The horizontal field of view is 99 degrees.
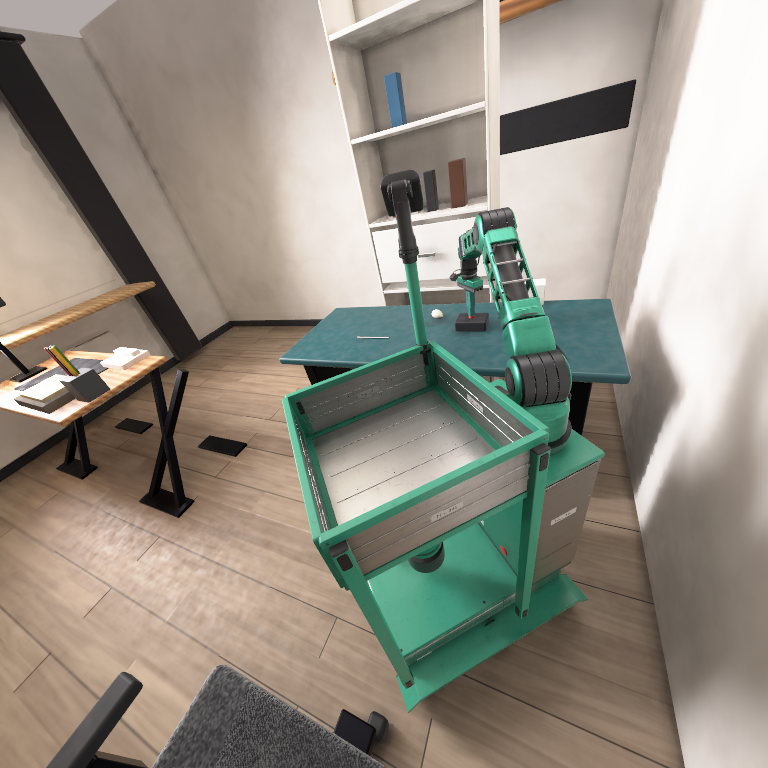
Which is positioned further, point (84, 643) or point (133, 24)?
point (133, 24)

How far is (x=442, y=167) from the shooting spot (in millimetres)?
1755

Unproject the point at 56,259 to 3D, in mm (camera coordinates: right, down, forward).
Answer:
(-2852, -1084, 2828)

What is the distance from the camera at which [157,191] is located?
11.510 feet

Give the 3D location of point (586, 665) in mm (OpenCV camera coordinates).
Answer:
(663, 921, 1062)

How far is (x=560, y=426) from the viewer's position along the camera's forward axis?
780mm

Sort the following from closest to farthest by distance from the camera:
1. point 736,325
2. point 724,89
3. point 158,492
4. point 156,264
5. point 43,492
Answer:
point 736,325
point 724,89
point 158,492
point 43,492
point 156,264

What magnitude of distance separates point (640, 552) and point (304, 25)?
362.5cm

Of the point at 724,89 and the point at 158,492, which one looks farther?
the point at 158,492

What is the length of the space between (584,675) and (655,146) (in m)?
2.232

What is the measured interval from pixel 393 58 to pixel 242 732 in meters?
2.545

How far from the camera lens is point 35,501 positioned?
2.325m

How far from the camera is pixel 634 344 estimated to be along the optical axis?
1.637m

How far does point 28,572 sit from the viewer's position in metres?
1.832

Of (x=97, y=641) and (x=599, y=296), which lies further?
(x=599, y=296)

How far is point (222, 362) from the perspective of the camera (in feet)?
11.783

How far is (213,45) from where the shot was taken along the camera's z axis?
99.08 inches

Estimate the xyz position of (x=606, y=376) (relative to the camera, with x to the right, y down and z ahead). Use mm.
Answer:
(736, -25, 1075)

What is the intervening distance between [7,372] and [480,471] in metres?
3.806

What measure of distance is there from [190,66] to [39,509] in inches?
141.59

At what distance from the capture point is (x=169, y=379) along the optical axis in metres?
3.521

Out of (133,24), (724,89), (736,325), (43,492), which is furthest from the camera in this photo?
(133,24)

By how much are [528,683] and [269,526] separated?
1.303 metres
